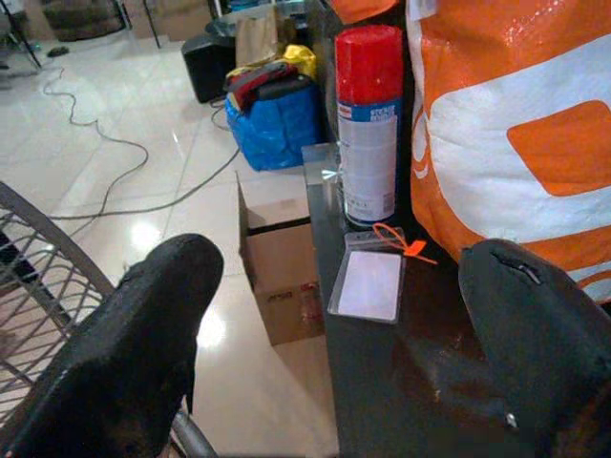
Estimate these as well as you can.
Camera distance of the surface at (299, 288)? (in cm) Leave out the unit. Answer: 83.9
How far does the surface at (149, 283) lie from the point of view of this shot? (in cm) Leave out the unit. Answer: 7.2
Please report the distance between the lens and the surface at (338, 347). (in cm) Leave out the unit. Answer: 34.1
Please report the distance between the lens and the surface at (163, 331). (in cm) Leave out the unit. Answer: 7.1
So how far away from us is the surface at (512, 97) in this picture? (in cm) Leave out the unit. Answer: 23.2
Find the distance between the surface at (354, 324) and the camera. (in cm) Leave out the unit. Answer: 35.4
